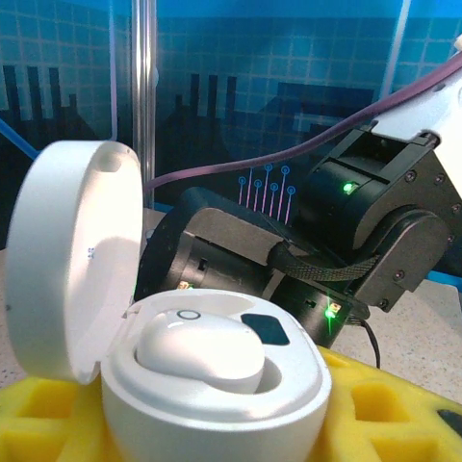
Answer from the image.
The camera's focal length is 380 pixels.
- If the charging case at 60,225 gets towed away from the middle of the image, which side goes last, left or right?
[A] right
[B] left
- [A]
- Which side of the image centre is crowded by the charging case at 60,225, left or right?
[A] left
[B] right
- [A]
